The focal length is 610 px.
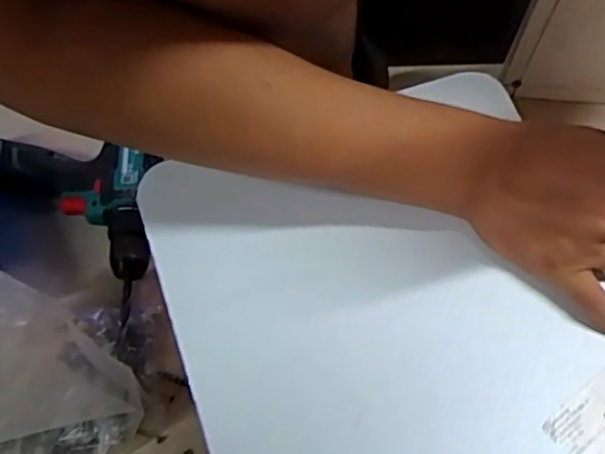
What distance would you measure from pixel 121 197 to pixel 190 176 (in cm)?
22.4

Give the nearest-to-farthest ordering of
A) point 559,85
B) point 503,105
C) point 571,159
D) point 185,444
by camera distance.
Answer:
point 571,159, point 503,105, point 185,444, point 559,85

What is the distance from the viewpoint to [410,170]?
1.143ft

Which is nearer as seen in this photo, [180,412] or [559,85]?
[180,412]

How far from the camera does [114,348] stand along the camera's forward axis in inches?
22.41

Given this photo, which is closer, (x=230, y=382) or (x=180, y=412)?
(x=230, y=382)

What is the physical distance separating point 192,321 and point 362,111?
0.515ft

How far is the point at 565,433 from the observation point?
0.337 m

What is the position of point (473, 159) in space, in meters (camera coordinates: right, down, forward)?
(0.097, -0.038, 0.352)

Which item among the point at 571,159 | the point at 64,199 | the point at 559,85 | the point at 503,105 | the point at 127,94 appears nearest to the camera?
the point at 127,94

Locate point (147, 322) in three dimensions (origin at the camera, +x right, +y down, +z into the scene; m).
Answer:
(-0.151, 0.094, 0.593)

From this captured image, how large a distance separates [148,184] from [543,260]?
0.826ft

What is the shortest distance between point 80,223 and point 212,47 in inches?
15.28

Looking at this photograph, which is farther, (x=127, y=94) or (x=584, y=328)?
(x=584, y=328)

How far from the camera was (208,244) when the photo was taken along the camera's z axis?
0.390 meters

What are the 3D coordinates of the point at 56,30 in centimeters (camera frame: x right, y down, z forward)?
(-11.0, -8.6, 28.5)

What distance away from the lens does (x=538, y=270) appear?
36.3 cm

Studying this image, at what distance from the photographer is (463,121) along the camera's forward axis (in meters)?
0.350

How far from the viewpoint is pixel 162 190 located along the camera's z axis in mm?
403

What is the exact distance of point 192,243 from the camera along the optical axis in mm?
389

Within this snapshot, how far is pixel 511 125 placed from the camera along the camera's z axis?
0.352 meters

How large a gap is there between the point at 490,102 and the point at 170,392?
0.382m

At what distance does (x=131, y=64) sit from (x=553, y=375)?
0.938 ft
